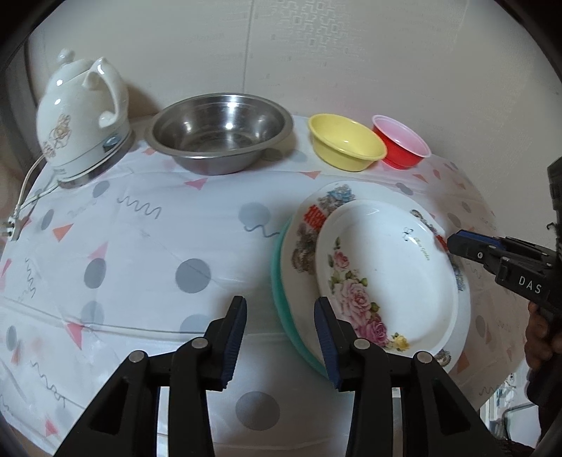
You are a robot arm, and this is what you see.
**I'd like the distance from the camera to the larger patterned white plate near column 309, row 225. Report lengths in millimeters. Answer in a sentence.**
From the viewpoint of this photo, the larger patterned white plate near column 309, row 225 is 166 millimeters away.

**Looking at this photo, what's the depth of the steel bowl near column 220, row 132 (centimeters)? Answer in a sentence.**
The steel bowl near column 220, row 132 sits 26.5 centimeters from the camera.

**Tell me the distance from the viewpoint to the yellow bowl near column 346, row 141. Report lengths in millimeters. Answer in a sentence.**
Along the camera's viewing axis, the yellow bowl near column 346, row 141 is 301 millimeters out.

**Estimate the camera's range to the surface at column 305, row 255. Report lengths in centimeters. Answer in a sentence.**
The estimated depth of the surface at column 305, row 255 from the camera is 15.3 centimeters.

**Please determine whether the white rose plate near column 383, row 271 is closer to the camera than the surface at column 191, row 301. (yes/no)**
No.

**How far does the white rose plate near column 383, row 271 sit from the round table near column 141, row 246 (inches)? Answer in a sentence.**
The real-world distance between the round table near column 141, row 246 and the white rose plate near column 383, row 271 is approximately 8.8 inches.

